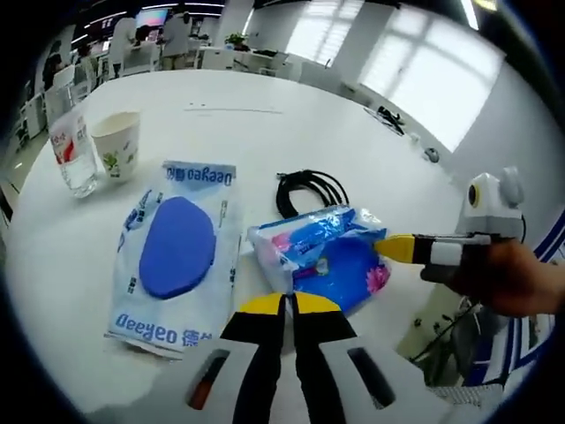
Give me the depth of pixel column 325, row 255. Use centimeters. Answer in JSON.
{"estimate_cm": 15.3}
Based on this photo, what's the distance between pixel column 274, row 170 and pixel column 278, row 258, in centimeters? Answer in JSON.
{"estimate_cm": 19.7}
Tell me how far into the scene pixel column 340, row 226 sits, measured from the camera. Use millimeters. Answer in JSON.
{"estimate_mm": 181}
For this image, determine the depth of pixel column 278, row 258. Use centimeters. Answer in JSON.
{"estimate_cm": 13.1}
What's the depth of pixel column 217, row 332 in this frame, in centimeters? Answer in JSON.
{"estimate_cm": 12.1}
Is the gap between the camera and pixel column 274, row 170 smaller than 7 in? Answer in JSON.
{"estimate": false}
